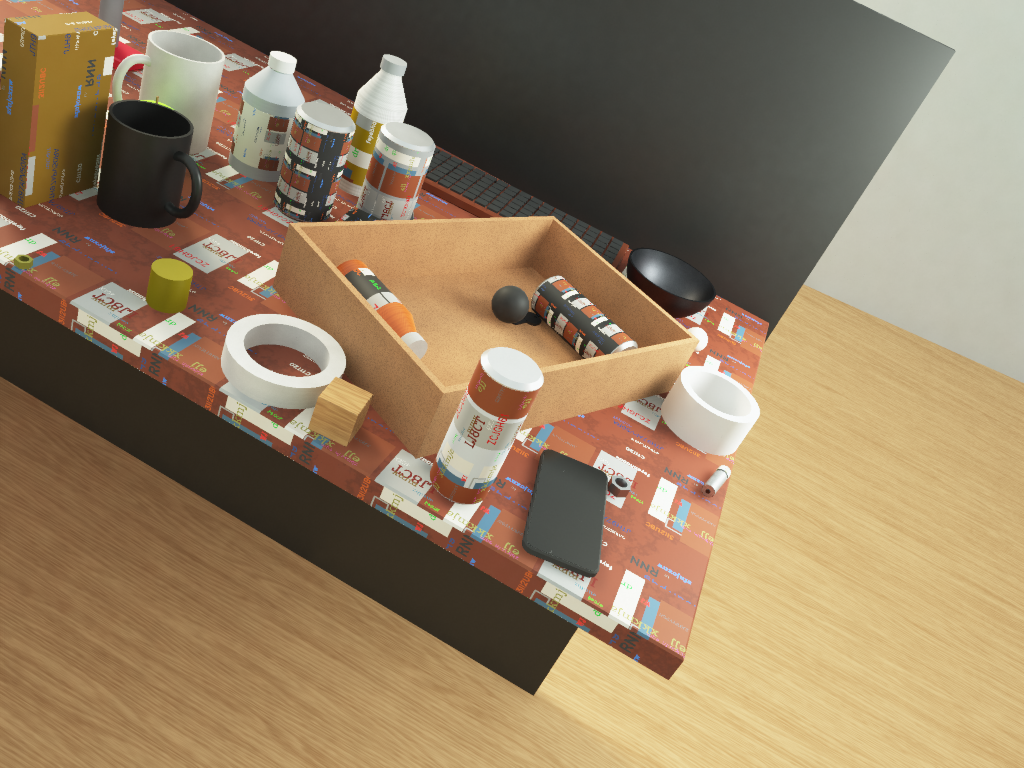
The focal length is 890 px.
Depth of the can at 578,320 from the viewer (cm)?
Approximately 99.3cm
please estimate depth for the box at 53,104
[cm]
Approximately 81.0cm
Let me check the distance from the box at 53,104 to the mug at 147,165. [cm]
Approximately 9.2cm
